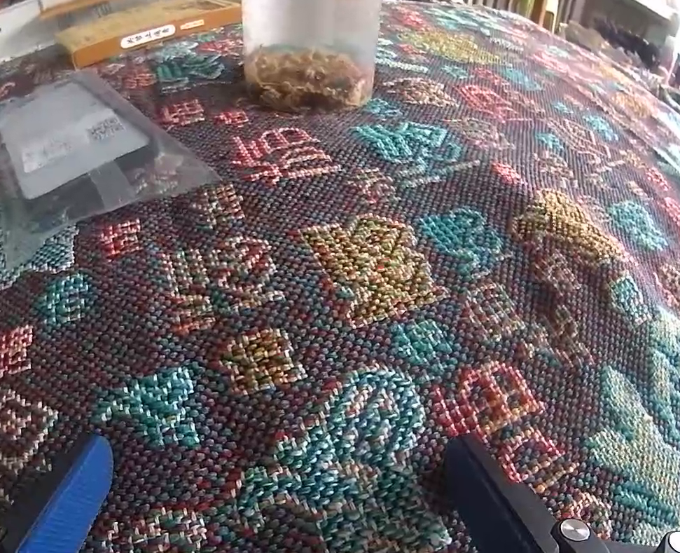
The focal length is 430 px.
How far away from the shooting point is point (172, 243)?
16.4 centimetres

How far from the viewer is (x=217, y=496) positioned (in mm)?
101

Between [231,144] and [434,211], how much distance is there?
11.0 cm

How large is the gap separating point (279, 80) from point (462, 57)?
0.693 ft

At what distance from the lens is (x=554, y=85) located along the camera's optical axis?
353 mm

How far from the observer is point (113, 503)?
95 mm

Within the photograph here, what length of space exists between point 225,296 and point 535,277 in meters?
0.123

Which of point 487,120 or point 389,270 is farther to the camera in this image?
point 487,120

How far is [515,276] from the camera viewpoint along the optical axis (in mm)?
167

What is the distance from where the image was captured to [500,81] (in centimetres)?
32.8

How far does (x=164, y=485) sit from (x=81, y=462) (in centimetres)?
2.6

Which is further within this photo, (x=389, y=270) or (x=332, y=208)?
(x=332, y=208)

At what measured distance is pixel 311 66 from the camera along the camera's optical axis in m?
0.236

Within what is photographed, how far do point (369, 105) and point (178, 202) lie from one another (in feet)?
0.474

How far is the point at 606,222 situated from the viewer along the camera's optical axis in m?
0.208

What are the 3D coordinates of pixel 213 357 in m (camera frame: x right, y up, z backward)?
(-0.040, -0.025, -0.131)

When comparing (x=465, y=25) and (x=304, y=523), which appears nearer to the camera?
(x=304, y=523)

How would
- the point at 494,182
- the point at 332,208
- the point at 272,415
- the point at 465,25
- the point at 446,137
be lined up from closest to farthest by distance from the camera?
the point at 272,415
the point at 332,208
the point at 494,182
the point at 446,137
the point at 465,25

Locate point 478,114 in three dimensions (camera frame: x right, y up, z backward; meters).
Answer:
(0.097, 0.110, -0.271)

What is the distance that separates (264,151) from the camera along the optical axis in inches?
8.41

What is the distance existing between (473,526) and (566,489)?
43 millimetres

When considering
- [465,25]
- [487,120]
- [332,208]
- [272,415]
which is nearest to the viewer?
[272,415]

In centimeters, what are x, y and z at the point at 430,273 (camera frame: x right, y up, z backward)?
(3.5, 0.1, -16.5)
